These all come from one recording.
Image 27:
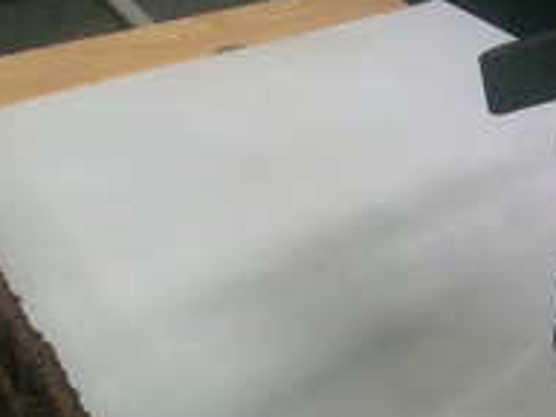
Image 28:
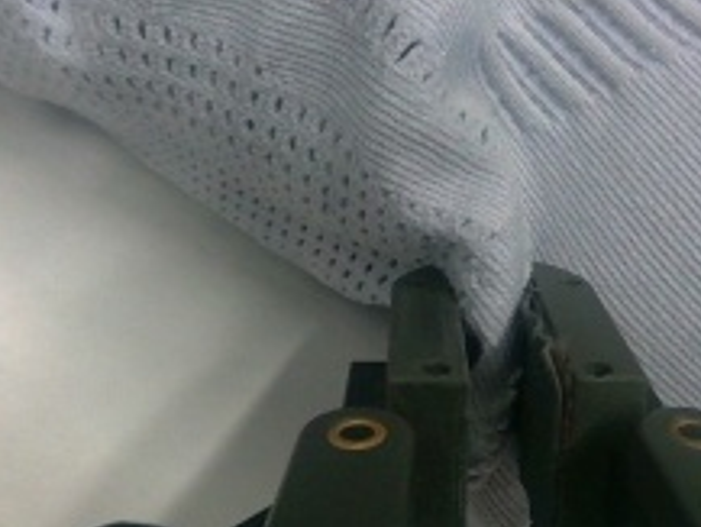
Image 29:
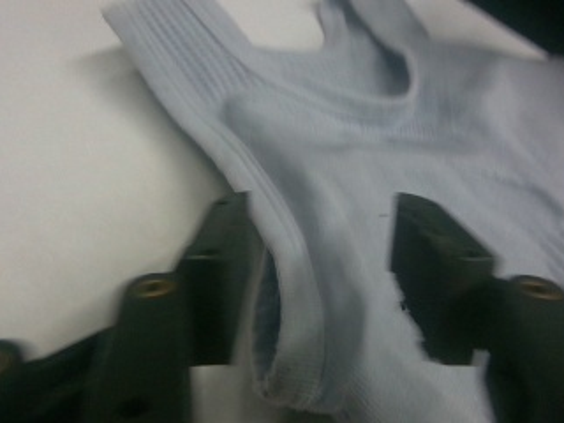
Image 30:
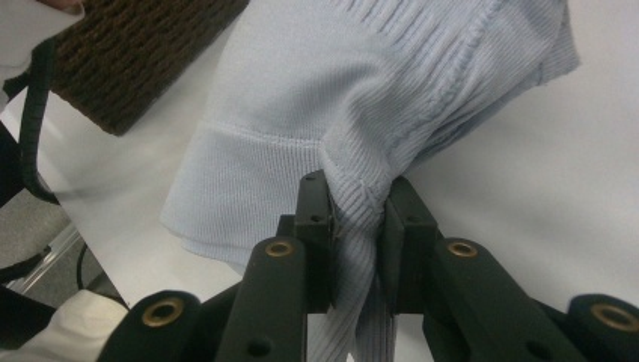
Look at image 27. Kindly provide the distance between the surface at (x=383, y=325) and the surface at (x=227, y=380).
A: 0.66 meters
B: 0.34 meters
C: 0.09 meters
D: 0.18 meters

C: 0.09 meters

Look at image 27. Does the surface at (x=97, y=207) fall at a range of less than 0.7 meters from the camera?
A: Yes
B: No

A: Yes

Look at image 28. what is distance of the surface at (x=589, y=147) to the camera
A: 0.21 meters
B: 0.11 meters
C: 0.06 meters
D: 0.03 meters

B: 0.11 meters

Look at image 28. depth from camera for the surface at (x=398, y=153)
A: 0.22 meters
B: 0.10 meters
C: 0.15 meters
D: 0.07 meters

B: 0.10 meters

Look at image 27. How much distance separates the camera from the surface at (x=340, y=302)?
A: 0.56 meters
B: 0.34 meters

B: 0.34 meters

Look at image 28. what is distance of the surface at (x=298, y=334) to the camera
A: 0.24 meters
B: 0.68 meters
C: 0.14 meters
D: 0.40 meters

C: 0.14 meters

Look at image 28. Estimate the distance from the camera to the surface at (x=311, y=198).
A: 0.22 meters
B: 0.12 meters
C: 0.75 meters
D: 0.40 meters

B: 0.12 meters

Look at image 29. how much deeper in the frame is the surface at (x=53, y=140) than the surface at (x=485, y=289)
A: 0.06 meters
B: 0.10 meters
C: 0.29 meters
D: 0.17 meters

B: 0.10 meters

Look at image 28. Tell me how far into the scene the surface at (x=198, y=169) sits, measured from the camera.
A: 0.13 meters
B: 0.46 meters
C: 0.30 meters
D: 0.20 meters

A: 0.13 meters

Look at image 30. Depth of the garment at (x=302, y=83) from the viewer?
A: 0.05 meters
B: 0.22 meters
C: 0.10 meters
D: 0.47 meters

C: 0.10 meters

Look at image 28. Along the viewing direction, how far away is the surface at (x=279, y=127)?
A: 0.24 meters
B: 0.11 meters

B: 0.11 meters

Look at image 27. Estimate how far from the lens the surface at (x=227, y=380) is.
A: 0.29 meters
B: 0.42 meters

A: 0.29 meters

